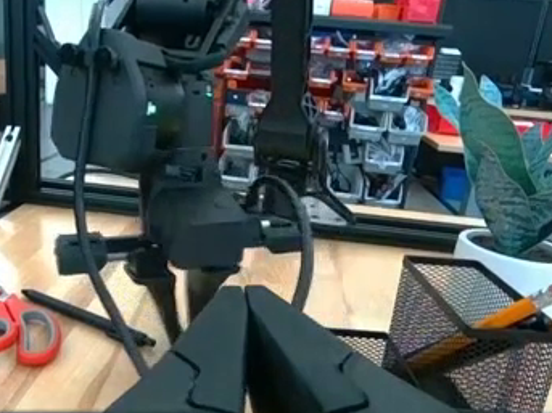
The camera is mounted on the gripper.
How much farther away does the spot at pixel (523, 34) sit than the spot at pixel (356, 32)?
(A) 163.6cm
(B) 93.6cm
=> (A)
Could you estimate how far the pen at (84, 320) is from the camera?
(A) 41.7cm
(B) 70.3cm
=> (A)
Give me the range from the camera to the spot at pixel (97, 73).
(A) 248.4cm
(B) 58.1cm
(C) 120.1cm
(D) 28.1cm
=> (D)
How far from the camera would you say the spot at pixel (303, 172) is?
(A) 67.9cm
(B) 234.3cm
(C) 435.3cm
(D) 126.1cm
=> (A)
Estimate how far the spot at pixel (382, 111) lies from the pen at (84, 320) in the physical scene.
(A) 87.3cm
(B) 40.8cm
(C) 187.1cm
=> (C)
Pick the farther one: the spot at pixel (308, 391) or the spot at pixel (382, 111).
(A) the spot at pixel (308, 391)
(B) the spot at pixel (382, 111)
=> (B)
